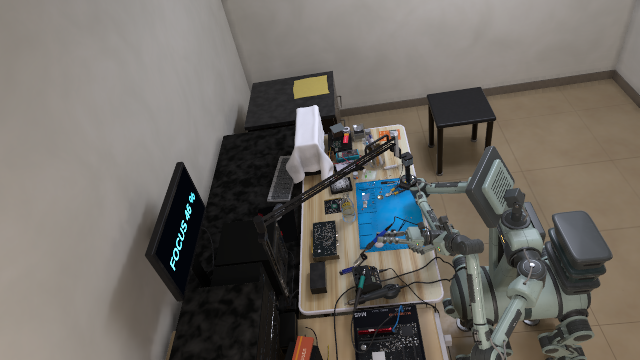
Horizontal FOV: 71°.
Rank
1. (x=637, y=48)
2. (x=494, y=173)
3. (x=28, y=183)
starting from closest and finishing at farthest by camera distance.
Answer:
(x=28, y=183) < (x=494, y=173) < (x=637, y=48)

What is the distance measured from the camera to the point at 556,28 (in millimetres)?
3527

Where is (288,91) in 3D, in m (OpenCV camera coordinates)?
(-0.221, -0.620, 3.167)

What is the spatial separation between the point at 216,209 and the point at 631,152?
2.87m

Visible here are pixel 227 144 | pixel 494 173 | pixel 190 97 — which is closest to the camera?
pixel 494 173

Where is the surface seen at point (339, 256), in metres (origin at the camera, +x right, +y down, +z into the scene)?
(0.087, 0.342, 2.018)

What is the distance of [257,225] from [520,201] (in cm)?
92.5

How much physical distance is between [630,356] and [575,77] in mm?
2436

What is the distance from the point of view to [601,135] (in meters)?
3.35

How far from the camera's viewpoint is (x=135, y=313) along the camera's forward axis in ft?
5.54

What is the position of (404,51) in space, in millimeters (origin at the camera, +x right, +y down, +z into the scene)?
(683, -1038, 3652)

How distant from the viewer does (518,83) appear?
385.7 cm

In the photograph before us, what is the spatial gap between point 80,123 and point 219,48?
1825mm

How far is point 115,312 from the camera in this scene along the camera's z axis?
156.5cm

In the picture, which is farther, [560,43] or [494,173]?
[560,43]

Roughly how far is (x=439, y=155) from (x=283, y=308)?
1.77m

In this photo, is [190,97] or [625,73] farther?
[625,73]

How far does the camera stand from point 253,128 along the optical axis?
2.94 m

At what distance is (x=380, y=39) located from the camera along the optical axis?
3.58 m

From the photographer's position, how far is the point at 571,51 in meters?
3.66

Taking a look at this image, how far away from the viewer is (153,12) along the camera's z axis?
217.7 centimetres

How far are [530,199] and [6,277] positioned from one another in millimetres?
2902

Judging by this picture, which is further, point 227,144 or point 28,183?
point 227,144
